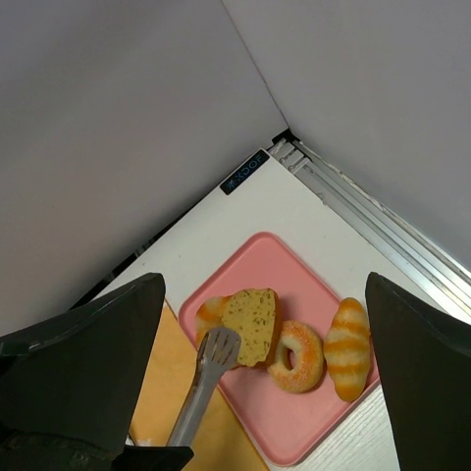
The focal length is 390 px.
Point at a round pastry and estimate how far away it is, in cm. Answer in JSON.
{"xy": [300, 377], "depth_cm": 50.8}
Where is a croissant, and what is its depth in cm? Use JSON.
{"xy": [345, 343], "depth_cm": 49.7}
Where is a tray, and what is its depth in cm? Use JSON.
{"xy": [287, 424], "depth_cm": 52.3}
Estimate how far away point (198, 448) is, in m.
0.553
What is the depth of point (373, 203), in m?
0.640
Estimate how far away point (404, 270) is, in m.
0.563
